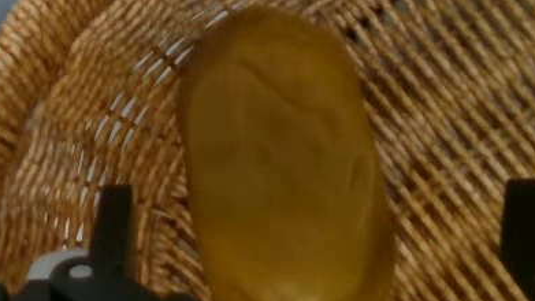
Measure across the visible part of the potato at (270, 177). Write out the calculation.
Actual span: about 5.0 cm
Opposite edges: (188, 191), (380, 159)
Apparent span = sqrt((380 - 188)^2 + (191 - 159)^2) = 195 px
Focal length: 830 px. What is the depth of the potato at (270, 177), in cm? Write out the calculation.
Distance from the camera = focal length * actual span / apparent span = 830 * 5.0 / 195 = 21.3 cm
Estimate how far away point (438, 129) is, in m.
0.246
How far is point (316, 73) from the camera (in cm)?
22.2
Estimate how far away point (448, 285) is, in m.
0.235
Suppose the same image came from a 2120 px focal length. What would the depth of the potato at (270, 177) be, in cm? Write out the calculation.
Distance from the camera = focal length * actual span / apparent span = 2120 * 5.0 / 195 = 54.4 cm
